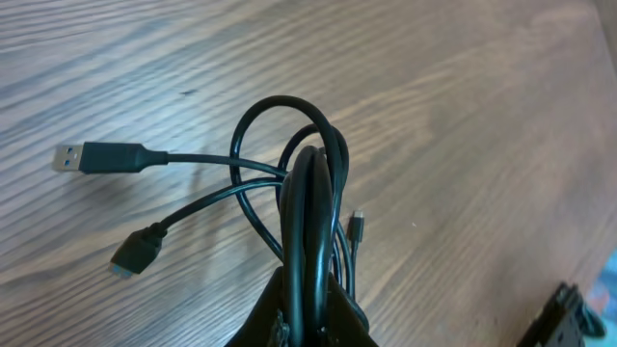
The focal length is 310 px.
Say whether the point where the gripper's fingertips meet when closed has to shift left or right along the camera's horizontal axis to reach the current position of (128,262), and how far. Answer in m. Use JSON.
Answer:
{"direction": "left", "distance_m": 0.093}

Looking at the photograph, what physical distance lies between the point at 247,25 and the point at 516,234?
421mm

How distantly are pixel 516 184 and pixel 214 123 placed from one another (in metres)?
0.41

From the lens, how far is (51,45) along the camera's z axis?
0.657ft

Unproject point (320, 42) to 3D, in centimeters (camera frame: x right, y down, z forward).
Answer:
(1.0, -12.4, 29.6)

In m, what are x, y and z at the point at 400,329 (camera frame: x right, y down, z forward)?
(0.092, 0.157, 0.316)

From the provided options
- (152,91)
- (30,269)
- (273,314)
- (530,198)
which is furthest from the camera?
(530,198)

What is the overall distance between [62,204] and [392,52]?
32.3cm

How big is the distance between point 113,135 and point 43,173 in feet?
0.15

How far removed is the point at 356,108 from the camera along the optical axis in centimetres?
31.0

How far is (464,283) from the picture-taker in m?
0.36

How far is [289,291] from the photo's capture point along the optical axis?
0.07 m

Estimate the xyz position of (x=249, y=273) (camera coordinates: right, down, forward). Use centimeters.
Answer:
(-4.8, 7.9, 24.9)

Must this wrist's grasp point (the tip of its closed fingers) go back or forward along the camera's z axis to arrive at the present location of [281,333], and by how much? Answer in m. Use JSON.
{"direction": "back", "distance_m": 0.030}

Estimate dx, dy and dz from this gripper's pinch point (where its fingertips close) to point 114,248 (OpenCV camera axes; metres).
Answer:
(-0.130, 0.016, 0.113)

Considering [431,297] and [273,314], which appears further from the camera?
[431,297]

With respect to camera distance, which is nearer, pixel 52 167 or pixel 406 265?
pixel 52 167

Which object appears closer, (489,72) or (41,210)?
(41,210)

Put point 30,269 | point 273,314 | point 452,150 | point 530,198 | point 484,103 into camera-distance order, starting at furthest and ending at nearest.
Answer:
point 530,198
point 484,103
point 452,150
point 30,269
point 273,314

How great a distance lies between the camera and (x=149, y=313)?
0.21m

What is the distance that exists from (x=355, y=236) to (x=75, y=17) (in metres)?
0.27

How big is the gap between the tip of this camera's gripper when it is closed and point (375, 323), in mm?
244

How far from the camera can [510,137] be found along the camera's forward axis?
430 millimetres

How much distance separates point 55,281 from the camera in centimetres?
19.3

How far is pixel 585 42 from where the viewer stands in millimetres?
560

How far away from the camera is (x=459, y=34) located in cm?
39.6

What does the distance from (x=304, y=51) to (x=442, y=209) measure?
0.755 feet
